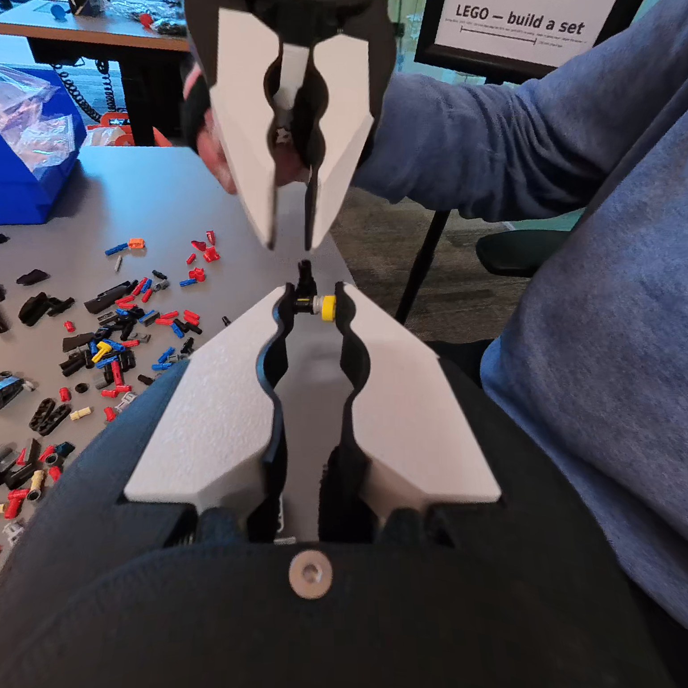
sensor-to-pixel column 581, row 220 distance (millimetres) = 378
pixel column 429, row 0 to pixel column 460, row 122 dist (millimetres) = 324
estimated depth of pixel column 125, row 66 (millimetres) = 1199
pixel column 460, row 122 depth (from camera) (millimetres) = 314
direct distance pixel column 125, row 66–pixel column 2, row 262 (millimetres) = 1374
